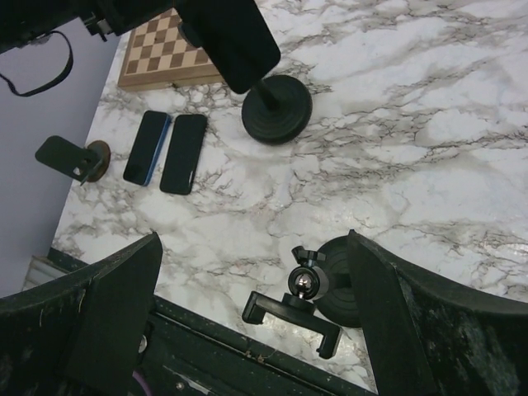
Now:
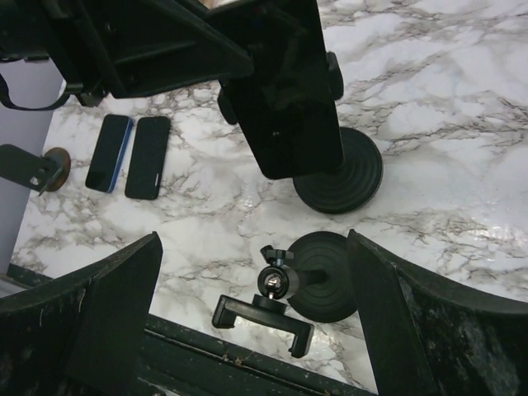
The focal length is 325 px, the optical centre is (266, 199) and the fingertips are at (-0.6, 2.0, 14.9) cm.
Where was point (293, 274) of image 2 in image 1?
[323, 276]
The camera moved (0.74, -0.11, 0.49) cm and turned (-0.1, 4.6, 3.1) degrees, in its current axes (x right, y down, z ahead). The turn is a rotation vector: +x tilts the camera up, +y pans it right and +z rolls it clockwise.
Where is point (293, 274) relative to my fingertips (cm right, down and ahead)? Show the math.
In image 1: (323, 276)
Lens distortion: small
Corrected for the turn = (323, 276) rotated by (0.1, -4.6, -3.1) degrees = (300, 272)
Parallax in x = 300 - 293 = 7 px, too small to triangulate
Depth ~ 26.3 cm
Right of the camera = (x - centre x) * depth / focal length = (293 - 266) * 26.3 / 325 = 2.2 cm
Down from the camera = (y - centre y) * depth / focal length = (274 - 199) * 26.3 / 325 = 6.1 cm
Offset = (right, down, depth) - fingertips = (2.2, 6.1, 26.3) - (-0.6, 2.0, 14.9) = (2.8, 4.1, 11.4) cm
If I closed now, would that point be between the fingertips? no
